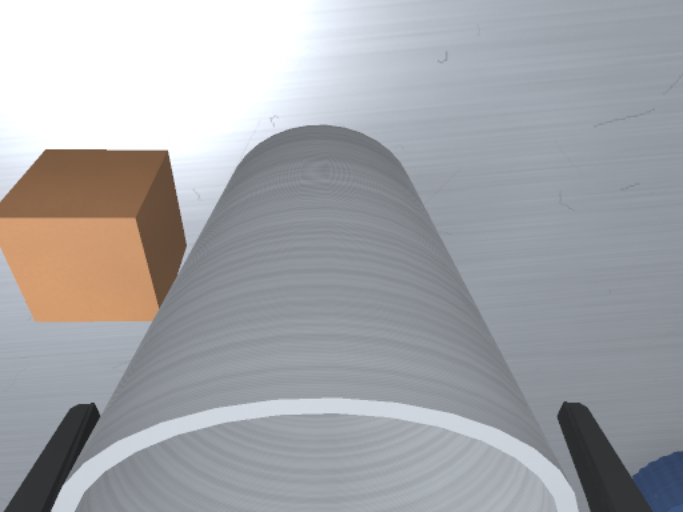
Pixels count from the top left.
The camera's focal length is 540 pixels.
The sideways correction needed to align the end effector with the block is 5.7 cm to the left.
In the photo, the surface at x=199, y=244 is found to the left of the gripper.
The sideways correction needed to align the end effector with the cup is 0.2 cm to the left.
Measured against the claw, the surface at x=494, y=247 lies right.
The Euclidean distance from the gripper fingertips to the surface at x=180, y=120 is 9.0 cm.
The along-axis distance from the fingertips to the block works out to 4.2 cm.
